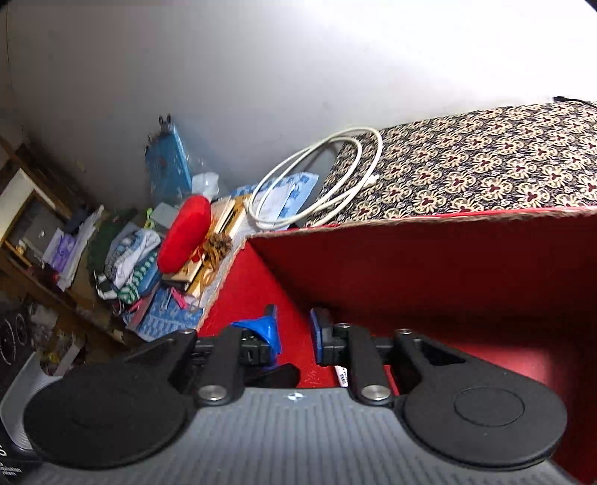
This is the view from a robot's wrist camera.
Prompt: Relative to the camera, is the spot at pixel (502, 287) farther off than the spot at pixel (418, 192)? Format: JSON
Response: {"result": false}

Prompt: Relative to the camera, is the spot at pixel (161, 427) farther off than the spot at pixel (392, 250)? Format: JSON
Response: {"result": false}

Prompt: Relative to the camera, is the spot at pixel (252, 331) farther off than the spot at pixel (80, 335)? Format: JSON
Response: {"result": false}

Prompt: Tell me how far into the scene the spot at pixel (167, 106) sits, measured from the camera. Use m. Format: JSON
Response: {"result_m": 0.632}

